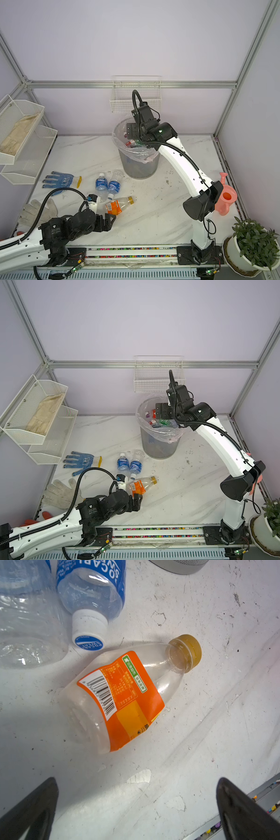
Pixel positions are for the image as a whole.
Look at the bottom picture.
The orange-label bottle located at x=125, y=695 - up or down from the tool axis in the wrist image?
=> up
how far in front of the tool tip is the orange-label bottle located at x=125, y=695, along the approach
Measure in inches. Round it.
=> roughly 3 in
left or right of the gripper, the orange-label bottle located at x=125, y=695?
=> left
